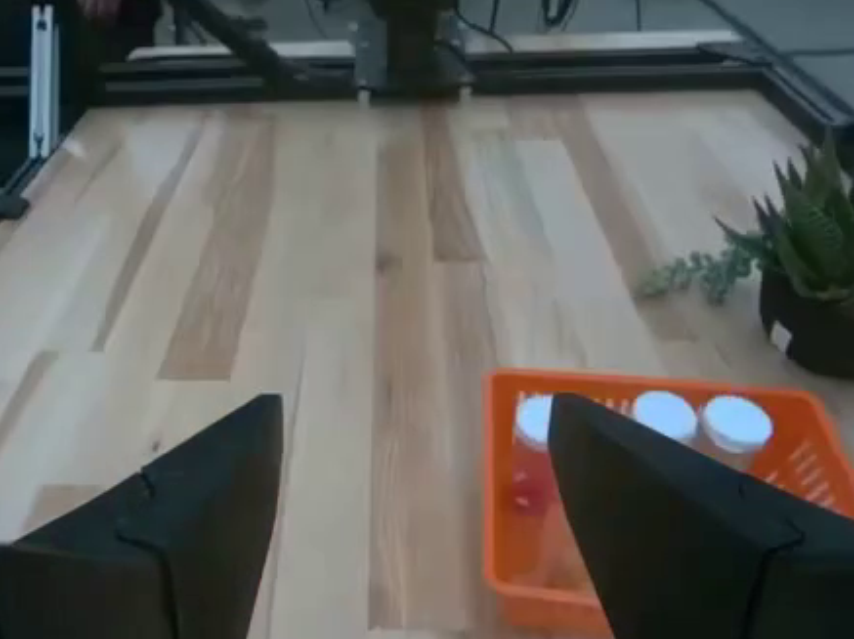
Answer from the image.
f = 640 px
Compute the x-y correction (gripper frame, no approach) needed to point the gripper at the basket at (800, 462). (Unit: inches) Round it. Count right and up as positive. 8, -4
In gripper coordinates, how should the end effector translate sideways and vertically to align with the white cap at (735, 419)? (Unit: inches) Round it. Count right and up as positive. 6, -3
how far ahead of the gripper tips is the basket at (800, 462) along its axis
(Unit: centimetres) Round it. 15
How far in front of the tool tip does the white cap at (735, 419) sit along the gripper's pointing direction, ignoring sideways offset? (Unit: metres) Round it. 0.14
